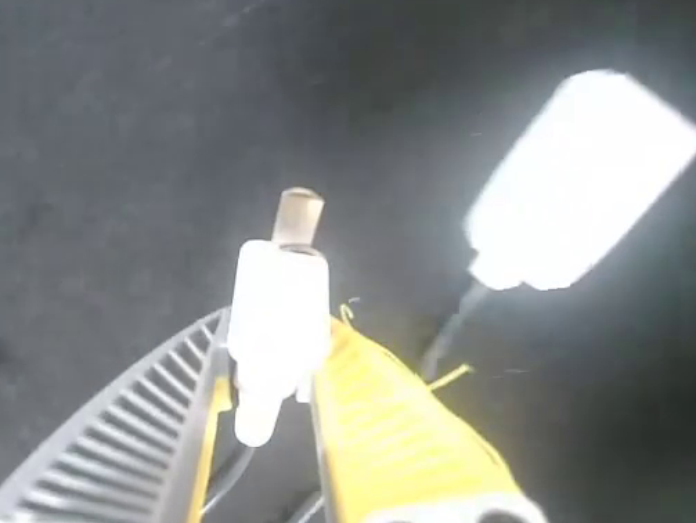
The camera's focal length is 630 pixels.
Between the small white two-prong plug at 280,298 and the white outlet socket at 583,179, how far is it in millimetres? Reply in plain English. roughly 84 millimeters
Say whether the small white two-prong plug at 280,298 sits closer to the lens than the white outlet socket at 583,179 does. Yes
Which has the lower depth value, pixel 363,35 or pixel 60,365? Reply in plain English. Going with pixel 363,35.
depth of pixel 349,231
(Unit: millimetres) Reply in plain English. Depth: 179 millimeters.
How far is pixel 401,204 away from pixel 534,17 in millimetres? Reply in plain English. ~58 millimeters
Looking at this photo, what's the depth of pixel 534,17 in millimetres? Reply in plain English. Approximately 160 millimeters.
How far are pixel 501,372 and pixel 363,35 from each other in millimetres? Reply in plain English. 104 millimeters
